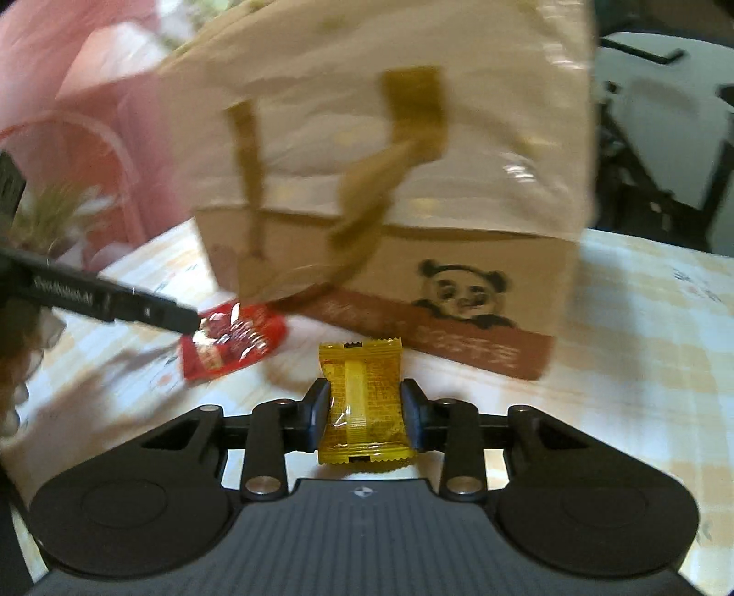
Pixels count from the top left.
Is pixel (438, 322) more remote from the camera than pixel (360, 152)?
Yes.
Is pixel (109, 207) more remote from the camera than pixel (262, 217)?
Yes.
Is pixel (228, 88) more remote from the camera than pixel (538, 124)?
Yes.
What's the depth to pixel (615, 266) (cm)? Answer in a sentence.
It's 26.3 cm away.
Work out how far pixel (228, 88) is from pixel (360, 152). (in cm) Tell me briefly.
10.3 cm
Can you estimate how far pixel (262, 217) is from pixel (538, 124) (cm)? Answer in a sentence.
It's about 17.0 cm.
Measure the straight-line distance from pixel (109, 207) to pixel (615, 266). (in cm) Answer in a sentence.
They're about 72.3 cm apart.
